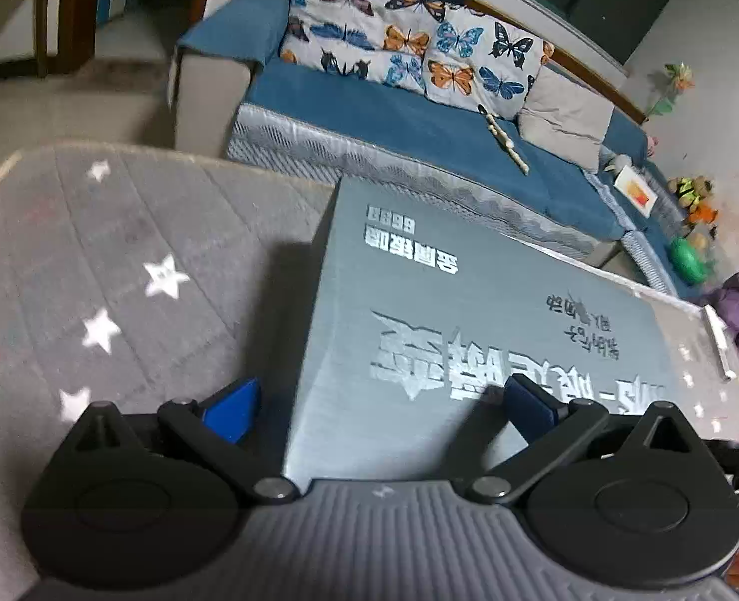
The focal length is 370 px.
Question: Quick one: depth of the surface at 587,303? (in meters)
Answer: 0.211

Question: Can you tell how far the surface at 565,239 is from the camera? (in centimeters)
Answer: 138.3

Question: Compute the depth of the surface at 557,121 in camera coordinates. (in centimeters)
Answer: 151.6

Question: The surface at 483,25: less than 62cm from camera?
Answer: no

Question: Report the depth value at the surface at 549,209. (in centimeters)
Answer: 125.6

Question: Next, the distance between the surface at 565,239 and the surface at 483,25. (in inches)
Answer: 38.9

